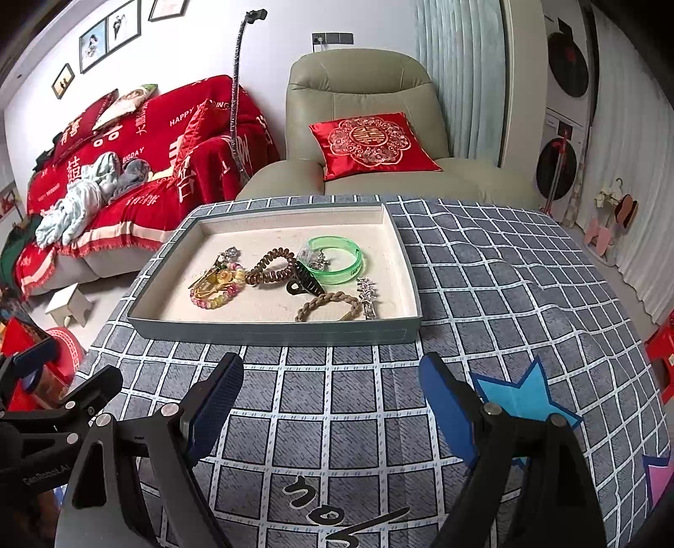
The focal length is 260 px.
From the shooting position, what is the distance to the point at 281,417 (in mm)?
174

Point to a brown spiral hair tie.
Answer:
(272, 266)

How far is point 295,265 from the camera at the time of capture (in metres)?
0.261

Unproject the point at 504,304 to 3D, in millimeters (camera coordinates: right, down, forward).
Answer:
(192, 19, 238)

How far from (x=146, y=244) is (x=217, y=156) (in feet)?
1.613

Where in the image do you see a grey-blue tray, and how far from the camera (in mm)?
(274, 333), 207 mm

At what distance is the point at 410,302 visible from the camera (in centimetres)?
22.5

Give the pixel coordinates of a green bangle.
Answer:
(337,259)

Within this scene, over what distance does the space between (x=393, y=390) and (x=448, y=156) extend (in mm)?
1257

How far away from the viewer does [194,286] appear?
0.882ft

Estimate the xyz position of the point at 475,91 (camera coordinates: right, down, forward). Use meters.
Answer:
(0.645, -0.867, 0.759)

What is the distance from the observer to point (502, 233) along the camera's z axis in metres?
0.343

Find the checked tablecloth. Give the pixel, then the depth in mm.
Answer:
(506, 295), 247 mm

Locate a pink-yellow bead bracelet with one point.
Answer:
[217,287]

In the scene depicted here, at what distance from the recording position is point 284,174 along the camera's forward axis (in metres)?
0.747

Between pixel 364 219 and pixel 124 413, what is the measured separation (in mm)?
379

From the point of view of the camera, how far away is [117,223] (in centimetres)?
81.9

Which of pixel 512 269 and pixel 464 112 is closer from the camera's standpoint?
pixel 512 269

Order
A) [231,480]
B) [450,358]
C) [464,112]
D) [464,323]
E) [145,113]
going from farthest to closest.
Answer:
[145,113] → [464,112] → [464,323] → [450,358] → [231,480]

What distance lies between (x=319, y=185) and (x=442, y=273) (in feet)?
1.908

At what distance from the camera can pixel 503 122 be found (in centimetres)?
78.4

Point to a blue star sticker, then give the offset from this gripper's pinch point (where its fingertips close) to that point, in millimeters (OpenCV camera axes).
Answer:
[522, 392], offset (165, 54, 34)

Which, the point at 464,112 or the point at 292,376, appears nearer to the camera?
the point at 292,376
